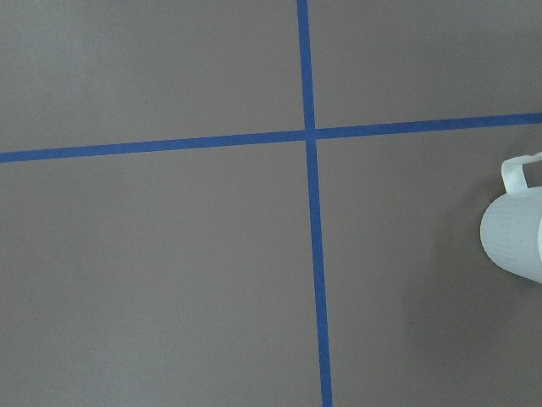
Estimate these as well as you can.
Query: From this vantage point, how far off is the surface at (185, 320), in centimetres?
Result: About 38 cm
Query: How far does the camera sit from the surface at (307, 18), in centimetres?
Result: About 38 cm
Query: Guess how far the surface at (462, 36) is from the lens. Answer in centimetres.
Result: About 37 cm
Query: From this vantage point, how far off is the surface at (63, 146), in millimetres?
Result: About 393 mm
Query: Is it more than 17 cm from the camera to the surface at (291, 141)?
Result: Yes
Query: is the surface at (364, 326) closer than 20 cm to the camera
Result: No
